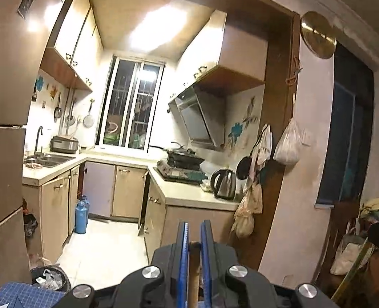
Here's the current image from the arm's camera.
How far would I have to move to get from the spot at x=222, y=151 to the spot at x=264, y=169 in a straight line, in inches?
31.2 inches
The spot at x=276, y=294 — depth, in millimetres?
65 millimetres
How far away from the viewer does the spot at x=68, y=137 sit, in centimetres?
266.5 centimetres
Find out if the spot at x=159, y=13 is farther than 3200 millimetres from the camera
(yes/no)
no
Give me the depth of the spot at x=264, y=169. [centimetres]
126.6 centimetres
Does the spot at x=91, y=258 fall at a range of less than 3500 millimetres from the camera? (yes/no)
yes
